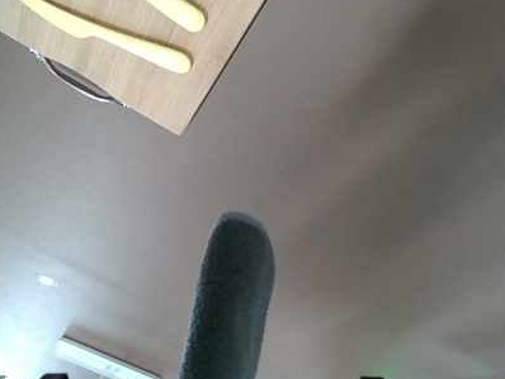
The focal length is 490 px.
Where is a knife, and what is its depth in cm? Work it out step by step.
Pixel: (78, 27)
Opposite edges: (20, 0), (189, 69)
Size in the image = sqrt((189 - 20)**2 + (69 - 0)**2) = 183 px
Actual size ~ 17.0 cm
Depth = focal length * actual size / size in the image = 490 * 17.0 / 183 = 45.5 cm
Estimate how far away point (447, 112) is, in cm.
44.1
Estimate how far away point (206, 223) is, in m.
0.647
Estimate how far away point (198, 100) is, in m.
0.492
